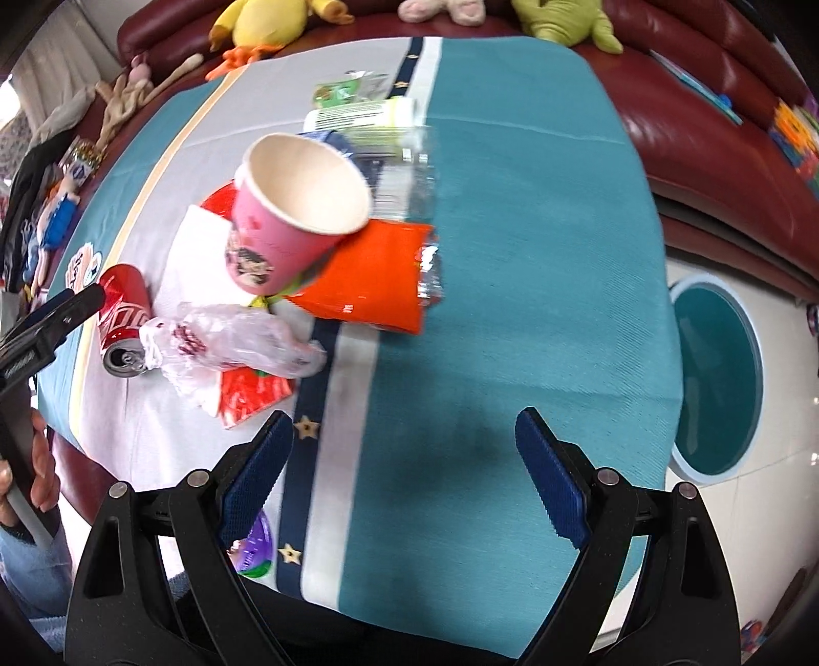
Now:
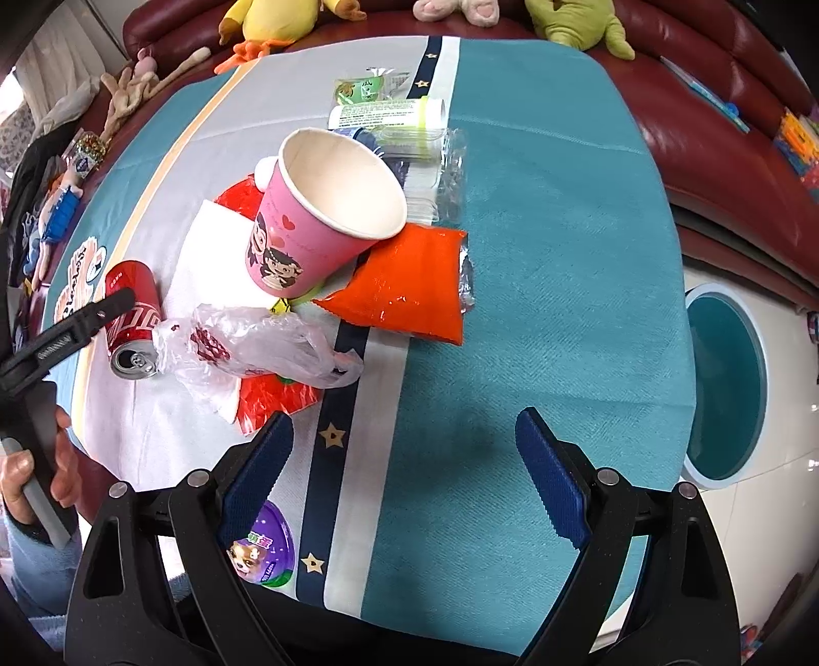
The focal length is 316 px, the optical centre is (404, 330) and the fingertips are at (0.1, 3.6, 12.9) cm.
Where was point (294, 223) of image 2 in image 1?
[259, 223]
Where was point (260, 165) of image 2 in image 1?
[239, 169]
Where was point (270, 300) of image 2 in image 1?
[247, 298]
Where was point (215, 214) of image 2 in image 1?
[200, 218]
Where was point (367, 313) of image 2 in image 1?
[333, 307]
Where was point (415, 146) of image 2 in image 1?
[385, 145]
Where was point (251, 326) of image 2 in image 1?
[226, 321]
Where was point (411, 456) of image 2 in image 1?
[383, 448]
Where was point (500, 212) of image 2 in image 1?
[473, 207]
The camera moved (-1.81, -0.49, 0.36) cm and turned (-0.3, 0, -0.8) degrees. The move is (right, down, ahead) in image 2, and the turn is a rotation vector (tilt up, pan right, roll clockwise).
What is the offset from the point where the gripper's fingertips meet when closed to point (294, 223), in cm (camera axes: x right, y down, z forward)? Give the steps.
Same point in image 1: (259, 223)
Lens distortion: too large to triangulate
Estimated depth: about 13.2 cm
Right of the camera: about -5.0 cm
Down from the camera: about -4.9 cm
Offset = (right, down, depth) - fingertips = (-5.0, -4.9, 13.2) - (0.1, 3.6, 12.9) = (-5.1, -8.5, 0.3) cm
Between the fingers? no
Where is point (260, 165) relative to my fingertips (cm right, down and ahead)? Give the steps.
Same point in image 1: (239, 169)
Lens distortion: too large to triangulate
Estimated depth: about 20.0 cm
Right of the camera: about -11.1 cm
Down from the camera: about -12.7 cm
Offset = (right, down, depth) - fingertips = (-11.1, -12.7, 20.0) - (0.1, 3.6, 12.9) = (-11.2, -16.3, 7.1) cm
Between the fingers? no
